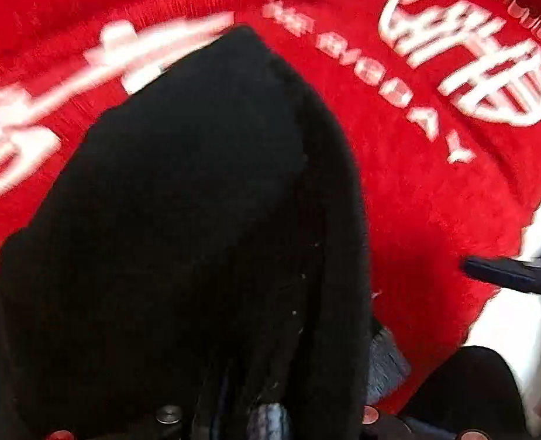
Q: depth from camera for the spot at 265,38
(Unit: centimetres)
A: 35.9cm
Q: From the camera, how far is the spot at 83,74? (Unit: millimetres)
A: 314mm
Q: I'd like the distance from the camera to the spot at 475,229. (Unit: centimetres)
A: 30.8cm
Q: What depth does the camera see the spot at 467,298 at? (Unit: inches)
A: 10.9in
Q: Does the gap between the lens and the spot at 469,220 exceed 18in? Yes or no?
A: No
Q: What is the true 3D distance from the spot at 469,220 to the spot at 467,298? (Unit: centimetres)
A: 7.7cm
